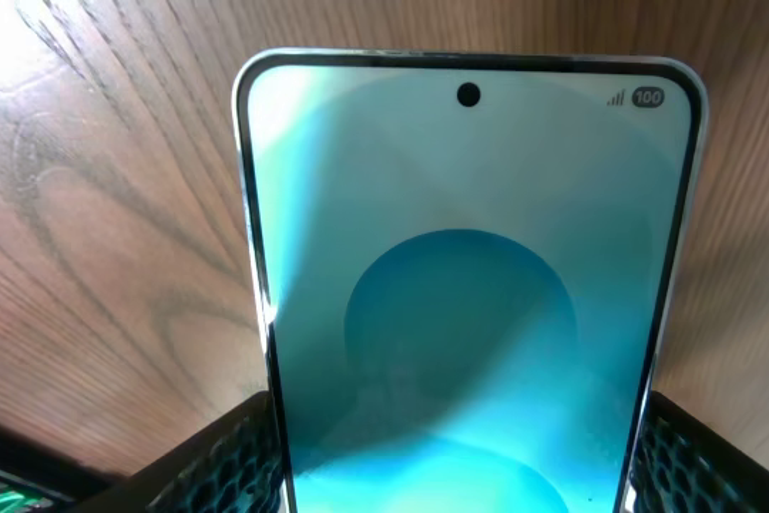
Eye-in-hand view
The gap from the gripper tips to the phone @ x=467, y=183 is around 50 mm.
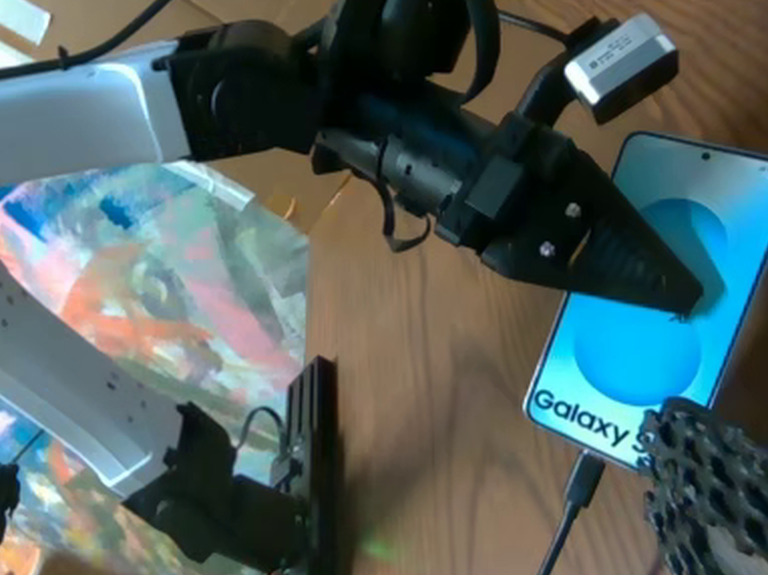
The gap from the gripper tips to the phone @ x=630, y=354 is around 243 mm.
